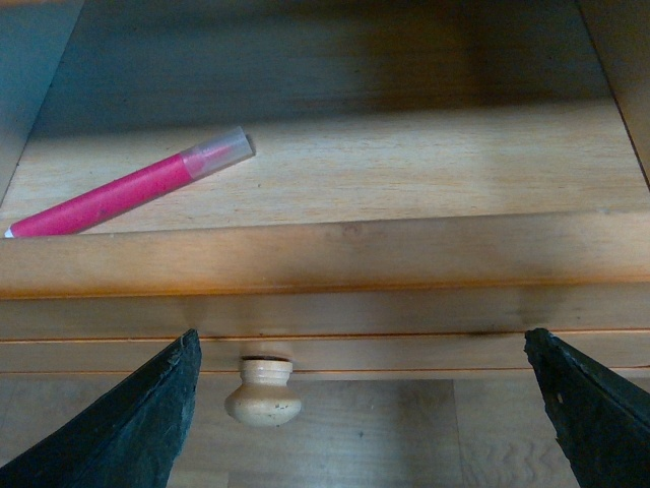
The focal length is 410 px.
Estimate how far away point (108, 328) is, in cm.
9.9
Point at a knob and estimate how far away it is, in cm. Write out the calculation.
Position in the image: (263, 391)
Opposite edges: (263, 355), (263, 426)
Apparent span = 426 - 355 = 71 px
Real span ≈ 2.0 cm
Distance from the camera = focal length × real span / apparent span = 410 × 2.0 / 71 = 11.5 cm
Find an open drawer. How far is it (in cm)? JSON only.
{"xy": [325, 259], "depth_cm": 7.4}
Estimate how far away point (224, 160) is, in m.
0.199
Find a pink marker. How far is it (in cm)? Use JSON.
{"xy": [133, 195], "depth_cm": 19.1}
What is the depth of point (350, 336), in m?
0.106
